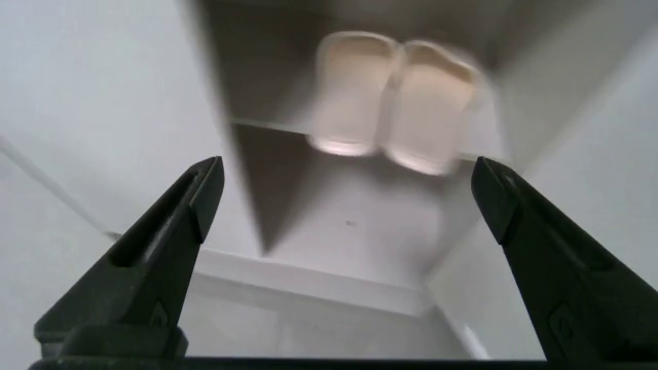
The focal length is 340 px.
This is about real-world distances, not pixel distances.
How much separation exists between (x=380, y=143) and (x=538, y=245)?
0.796 feet

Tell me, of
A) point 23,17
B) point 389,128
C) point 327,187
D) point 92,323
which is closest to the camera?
point 92,323

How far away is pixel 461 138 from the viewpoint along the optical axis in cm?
33.4

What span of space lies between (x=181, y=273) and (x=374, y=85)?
321mm

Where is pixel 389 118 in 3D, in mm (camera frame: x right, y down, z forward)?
(61, -66, 341)

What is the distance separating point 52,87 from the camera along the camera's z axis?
0.940 feet

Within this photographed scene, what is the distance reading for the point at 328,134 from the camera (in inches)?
12.97

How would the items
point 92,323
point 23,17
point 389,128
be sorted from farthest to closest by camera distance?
point 389,128 → point 23,17 → point 92,323

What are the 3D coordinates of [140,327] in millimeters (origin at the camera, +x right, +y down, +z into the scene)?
(-34, 26, 60)

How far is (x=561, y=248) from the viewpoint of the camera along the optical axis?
0.267 feet

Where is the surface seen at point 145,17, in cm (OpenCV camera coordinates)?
(-11.9, -10.8, 21.8)

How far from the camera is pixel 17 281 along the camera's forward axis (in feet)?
2.046

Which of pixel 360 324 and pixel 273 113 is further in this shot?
pixel 360 324

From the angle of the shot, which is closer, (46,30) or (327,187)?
(46,30)

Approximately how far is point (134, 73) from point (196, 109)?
5.1 cm

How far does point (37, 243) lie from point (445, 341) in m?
0.807

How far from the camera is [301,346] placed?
0.583 meters

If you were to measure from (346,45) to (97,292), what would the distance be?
0.372 metres

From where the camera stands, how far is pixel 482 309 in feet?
1.240

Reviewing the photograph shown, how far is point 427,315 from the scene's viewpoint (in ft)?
2.017

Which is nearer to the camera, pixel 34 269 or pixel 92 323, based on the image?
pixel 92 323

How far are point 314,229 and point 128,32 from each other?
14.62 inches

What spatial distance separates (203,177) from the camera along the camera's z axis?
0.365ft
